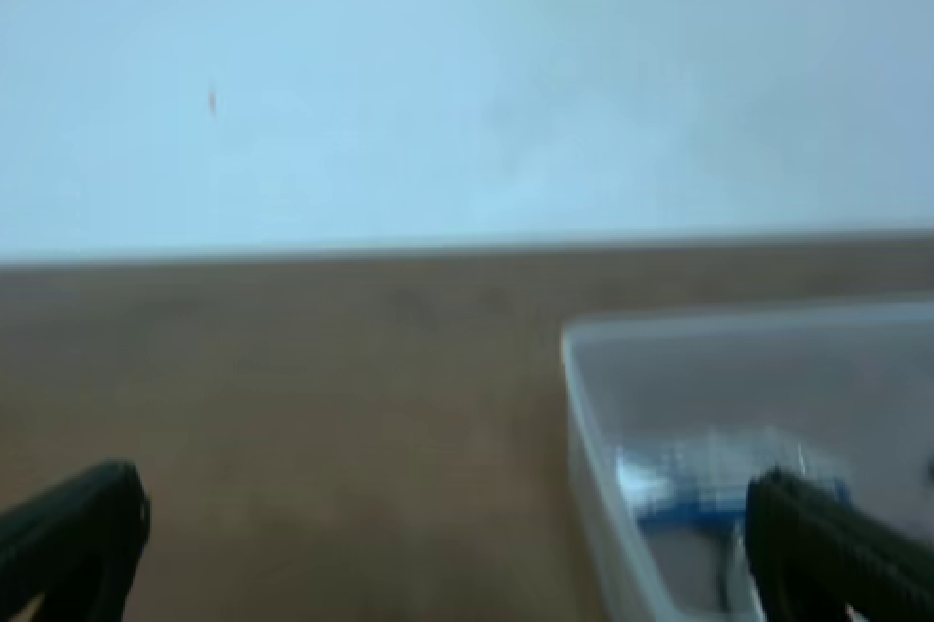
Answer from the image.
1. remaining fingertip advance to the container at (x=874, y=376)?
24.4 cm.
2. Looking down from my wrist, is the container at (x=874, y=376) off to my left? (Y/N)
N.
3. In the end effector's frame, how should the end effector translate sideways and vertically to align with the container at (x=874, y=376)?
26.5 cm right, 14.8 cm down.
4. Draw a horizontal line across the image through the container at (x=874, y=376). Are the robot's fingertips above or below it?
Below.
